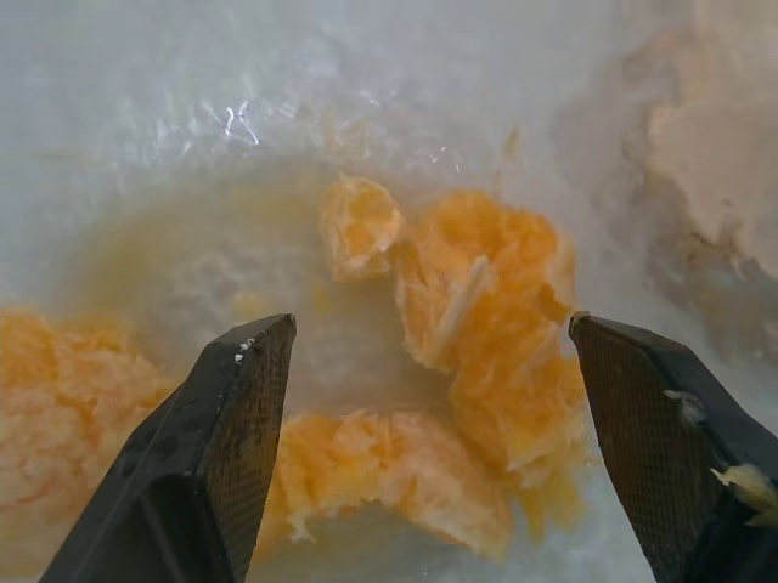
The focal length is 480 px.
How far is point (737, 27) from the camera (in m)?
0.117
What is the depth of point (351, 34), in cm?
12.9
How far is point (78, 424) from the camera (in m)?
0.101
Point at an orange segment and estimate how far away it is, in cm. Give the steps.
Location: (360, 225)
Endpoints: (347, 280), (371, 181)
Span in pixels = √((371 − 347)² + (280 − 181)²) = 102 px
Physical span ≈ 2.5 cm
Depth = focal length × physical span ÷ span in pixels = 480 × 2.5 ÷ 102 = 11.8 cm
